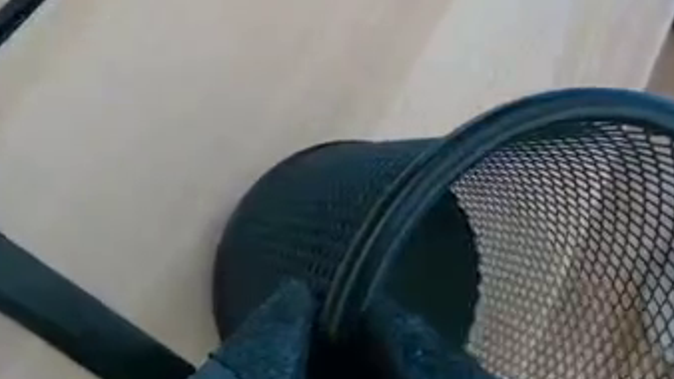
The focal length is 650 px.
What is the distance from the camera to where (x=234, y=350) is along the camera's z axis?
7.6 centimetres

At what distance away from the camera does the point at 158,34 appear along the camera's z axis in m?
0.35

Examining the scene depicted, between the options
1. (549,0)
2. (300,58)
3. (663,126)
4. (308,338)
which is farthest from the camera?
(549,0)

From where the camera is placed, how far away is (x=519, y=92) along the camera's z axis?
44.1cm

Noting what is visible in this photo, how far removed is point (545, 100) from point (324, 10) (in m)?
0.31

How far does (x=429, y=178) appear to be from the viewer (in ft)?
0.33

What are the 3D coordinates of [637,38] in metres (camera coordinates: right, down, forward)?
(0.218, -0.111, 0.499)

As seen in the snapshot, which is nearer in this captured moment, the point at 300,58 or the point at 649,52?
the point at 300,58

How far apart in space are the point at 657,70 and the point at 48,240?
1.452 feet

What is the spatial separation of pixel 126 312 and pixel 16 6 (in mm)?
171

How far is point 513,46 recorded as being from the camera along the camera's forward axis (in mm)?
450

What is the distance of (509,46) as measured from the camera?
1.470ft

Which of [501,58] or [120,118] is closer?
[120,118]

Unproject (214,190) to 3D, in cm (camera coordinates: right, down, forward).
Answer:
(-6.7, 0.0, 34.4)

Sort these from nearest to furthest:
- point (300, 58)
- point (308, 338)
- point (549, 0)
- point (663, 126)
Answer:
point (308, 338) → point (663, 126) → point (300, 58) → point (549, 0)

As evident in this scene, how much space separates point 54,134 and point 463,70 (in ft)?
0.84

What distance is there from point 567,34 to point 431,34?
4.37 inches

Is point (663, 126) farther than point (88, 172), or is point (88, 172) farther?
point (88, 172)

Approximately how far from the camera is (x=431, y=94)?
0.41m

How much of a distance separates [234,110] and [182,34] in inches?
2.07

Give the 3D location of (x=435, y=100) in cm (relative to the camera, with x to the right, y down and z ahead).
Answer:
(6.0, -5.5, 41.3)

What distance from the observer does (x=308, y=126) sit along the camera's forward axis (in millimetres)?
374

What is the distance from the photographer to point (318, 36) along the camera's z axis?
0.39m
